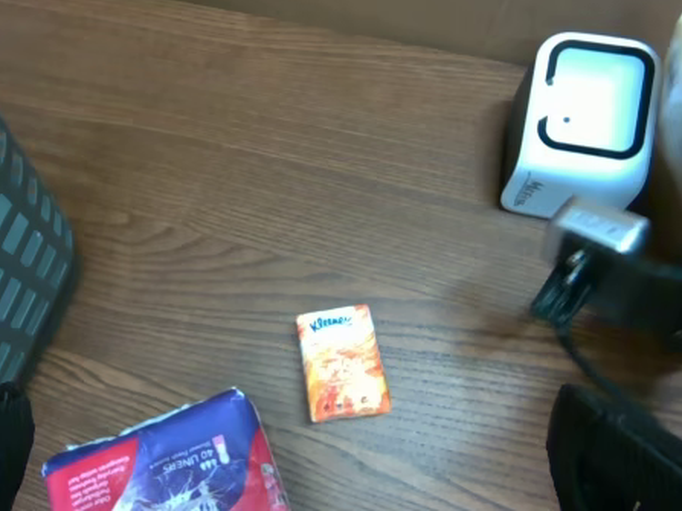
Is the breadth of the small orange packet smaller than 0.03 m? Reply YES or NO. NO.
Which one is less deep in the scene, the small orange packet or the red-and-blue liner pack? The red-and-blue liner pack.
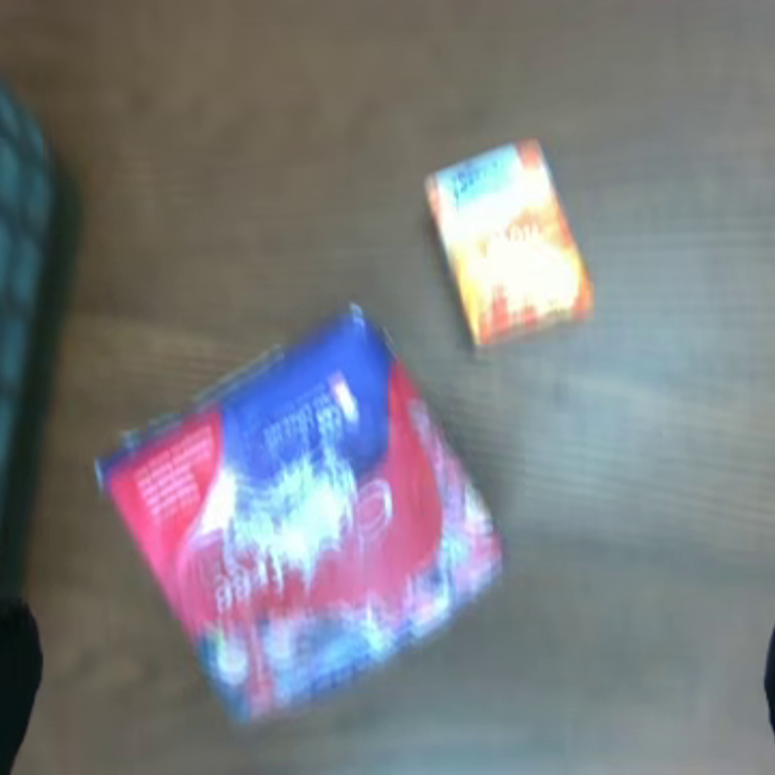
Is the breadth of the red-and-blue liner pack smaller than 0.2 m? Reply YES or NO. YES.
